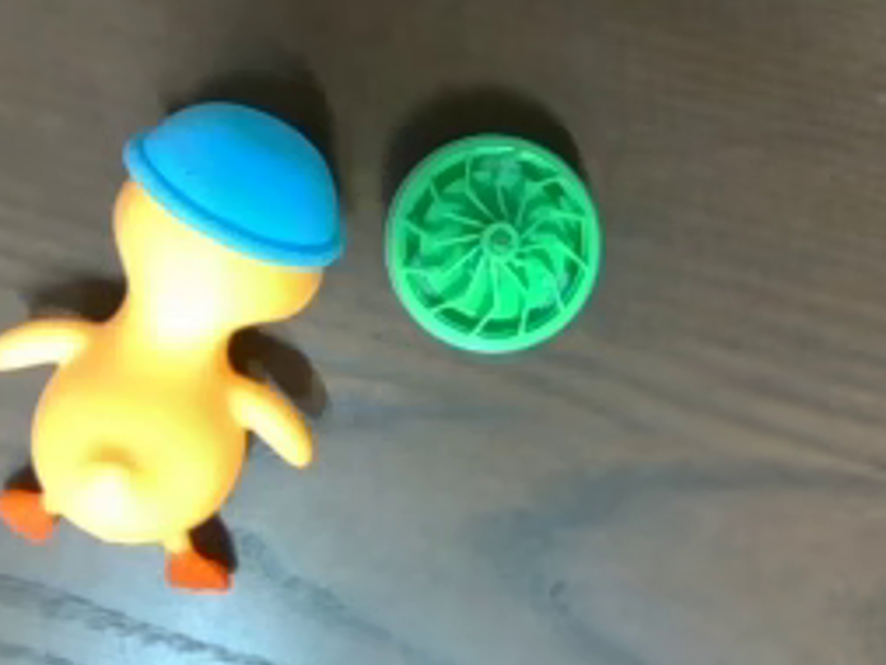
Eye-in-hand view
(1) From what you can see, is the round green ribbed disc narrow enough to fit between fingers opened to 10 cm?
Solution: Yes
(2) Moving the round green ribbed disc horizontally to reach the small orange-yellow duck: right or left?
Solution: Left
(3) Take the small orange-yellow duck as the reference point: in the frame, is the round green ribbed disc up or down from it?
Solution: Up
